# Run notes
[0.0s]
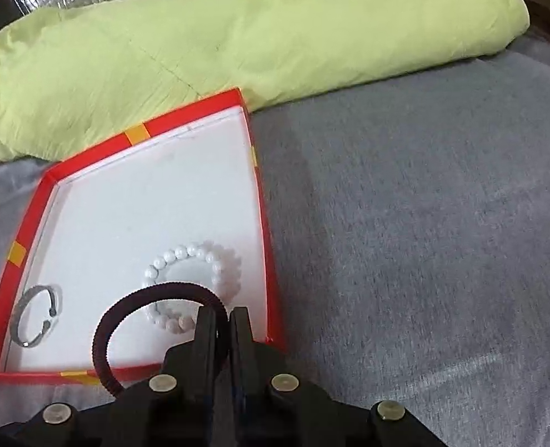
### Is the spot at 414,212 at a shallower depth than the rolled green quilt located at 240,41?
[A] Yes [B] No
A

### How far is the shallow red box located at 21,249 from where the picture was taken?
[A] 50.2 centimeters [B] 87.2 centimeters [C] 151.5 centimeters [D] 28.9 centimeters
D

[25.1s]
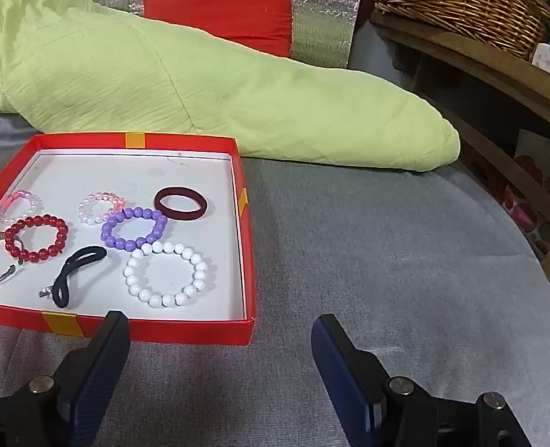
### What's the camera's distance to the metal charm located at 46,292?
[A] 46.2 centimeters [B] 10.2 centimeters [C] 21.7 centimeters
C

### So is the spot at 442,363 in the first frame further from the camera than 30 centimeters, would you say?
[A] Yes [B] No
B

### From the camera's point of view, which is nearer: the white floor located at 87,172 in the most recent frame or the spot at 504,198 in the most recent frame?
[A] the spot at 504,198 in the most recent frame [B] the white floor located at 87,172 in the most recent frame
B

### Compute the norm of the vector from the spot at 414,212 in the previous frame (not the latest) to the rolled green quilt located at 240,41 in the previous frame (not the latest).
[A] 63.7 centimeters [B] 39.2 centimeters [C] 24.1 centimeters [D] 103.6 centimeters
C

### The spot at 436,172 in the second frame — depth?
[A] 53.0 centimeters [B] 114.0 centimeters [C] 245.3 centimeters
A

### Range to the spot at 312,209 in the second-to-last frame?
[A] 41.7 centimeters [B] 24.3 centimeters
B

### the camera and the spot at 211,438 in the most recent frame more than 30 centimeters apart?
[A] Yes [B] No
B

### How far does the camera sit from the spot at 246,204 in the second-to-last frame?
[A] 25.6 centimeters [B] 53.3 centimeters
A

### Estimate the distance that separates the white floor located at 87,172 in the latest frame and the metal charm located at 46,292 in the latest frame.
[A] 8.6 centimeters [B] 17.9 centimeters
B

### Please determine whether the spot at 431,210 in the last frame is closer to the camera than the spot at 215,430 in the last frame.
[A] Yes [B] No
B

